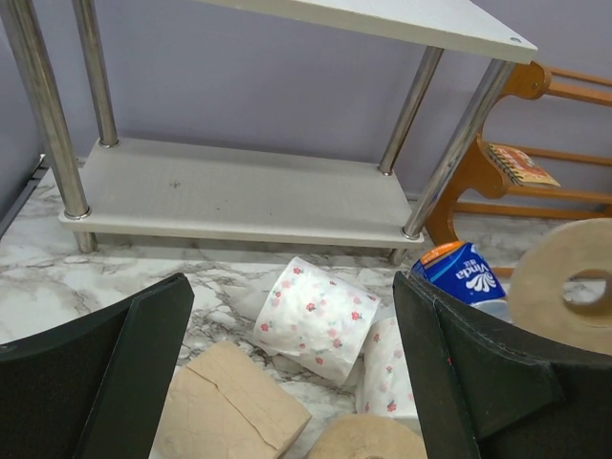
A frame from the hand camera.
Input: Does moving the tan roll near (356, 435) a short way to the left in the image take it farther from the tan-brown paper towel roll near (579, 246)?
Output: yes
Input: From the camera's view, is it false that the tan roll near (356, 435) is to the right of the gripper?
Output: no
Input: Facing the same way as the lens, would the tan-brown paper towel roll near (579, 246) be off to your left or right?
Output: right
